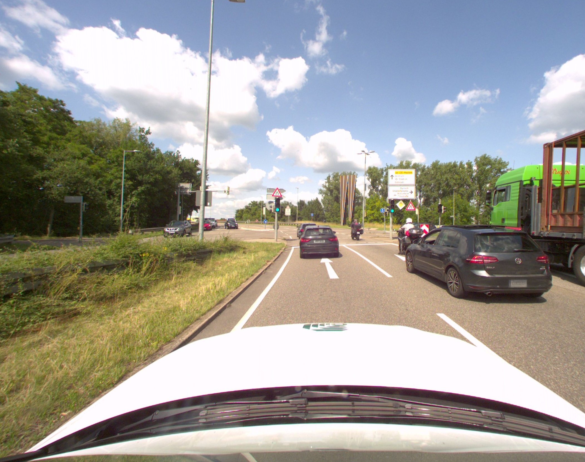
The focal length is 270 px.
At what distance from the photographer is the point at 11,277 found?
3902 mm

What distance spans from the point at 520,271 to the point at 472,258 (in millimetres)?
810

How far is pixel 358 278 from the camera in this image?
23.9 feet

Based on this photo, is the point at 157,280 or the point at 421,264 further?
the point at 421,264

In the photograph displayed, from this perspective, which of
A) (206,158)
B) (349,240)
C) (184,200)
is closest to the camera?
(206,158)

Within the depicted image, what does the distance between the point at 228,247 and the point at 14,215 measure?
21.8m

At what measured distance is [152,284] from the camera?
19.3 ft

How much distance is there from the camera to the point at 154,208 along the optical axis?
145 feet

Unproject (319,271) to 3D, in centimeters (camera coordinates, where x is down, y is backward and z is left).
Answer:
(125, -857, -90)

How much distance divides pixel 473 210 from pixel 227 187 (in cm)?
6999

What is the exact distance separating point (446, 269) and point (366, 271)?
2754 mm

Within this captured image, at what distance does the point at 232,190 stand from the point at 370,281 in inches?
1369

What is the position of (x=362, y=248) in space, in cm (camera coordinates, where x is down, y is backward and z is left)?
(98, -1457, -389)

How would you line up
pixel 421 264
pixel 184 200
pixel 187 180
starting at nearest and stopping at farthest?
pixel 421 264 → pixel 187 180 → pixel 184 200

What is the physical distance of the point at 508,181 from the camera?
9.13 meters

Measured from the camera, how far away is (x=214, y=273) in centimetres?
761

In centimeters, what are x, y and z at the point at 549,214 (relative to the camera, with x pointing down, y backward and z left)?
(-45, -699, -738)

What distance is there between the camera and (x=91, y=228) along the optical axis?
27679 millimetres

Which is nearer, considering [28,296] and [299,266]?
[28,296]

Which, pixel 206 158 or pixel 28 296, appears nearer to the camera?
pixel 28 296

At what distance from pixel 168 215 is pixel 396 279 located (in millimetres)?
45567

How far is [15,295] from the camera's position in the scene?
406 centimetres

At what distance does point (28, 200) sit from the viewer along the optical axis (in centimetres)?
2333
